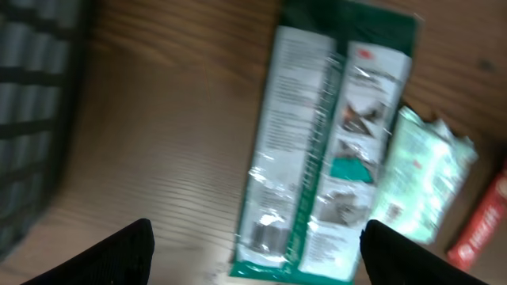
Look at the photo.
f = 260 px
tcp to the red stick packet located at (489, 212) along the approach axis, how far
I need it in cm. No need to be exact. Still 15 centimeters.
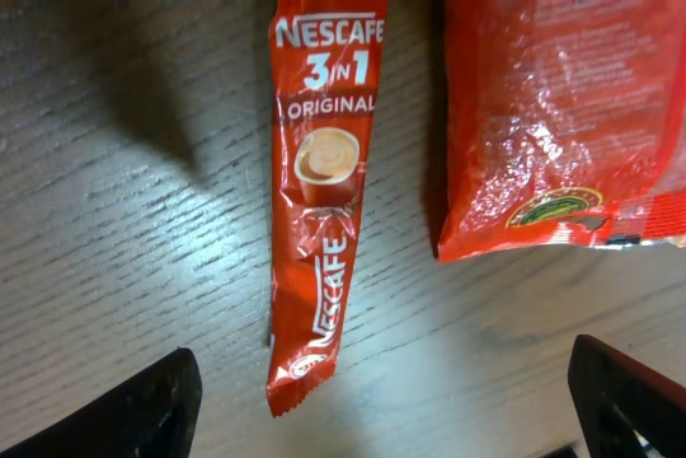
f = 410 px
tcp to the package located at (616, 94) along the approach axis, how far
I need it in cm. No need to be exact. Still 4 centimeters.
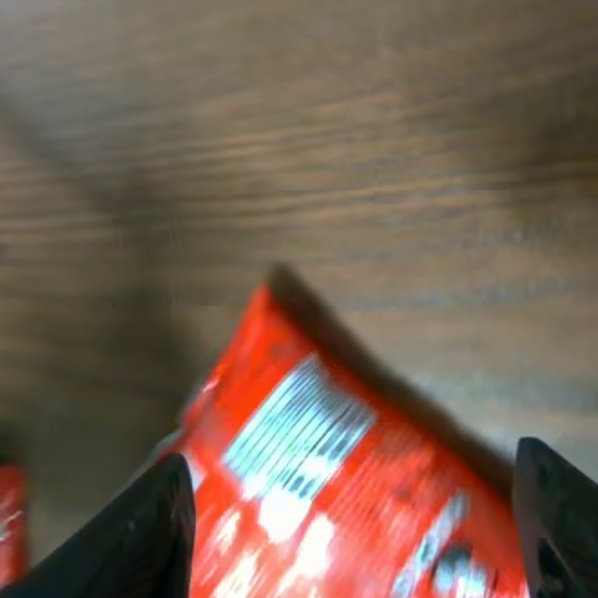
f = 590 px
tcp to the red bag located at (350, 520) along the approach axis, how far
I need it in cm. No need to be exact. Still 6 centimeters.
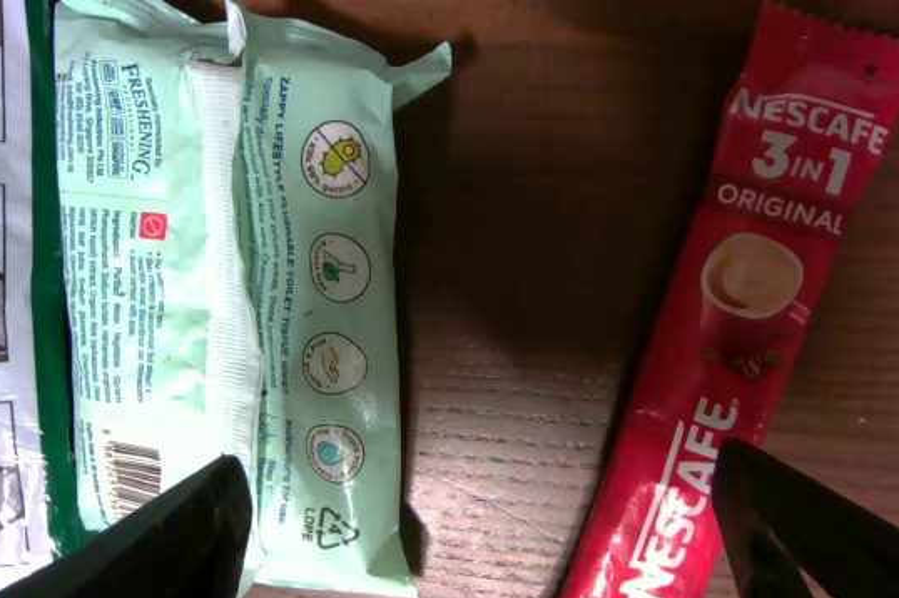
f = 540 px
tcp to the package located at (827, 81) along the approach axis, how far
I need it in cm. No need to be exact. Still 4 centimeters.
